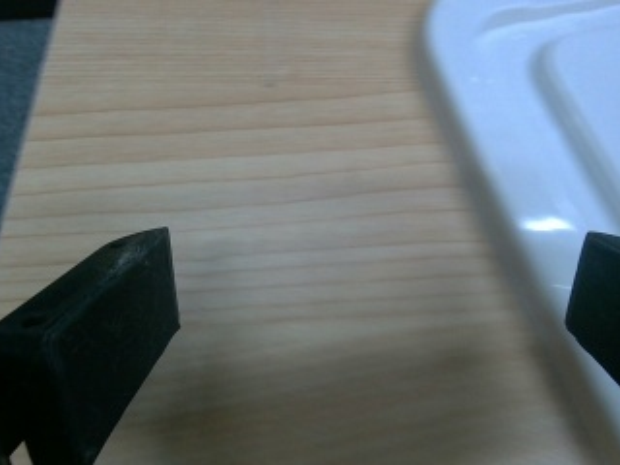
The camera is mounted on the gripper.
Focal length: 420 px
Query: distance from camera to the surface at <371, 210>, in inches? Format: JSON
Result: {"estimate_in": 5.1}
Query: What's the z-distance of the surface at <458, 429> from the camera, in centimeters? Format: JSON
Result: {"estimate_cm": 10.4}
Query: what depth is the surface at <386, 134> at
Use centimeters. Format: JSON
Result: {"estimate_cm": 14.1}
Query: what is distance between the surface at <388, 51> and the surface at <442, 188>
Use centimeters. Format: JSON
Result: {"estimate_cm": 6.1}
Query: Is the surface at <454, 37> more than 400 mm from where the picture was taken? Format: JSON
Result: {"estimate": false}
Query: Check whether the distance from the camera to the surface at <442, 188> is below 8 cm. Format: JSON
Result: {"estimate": false}
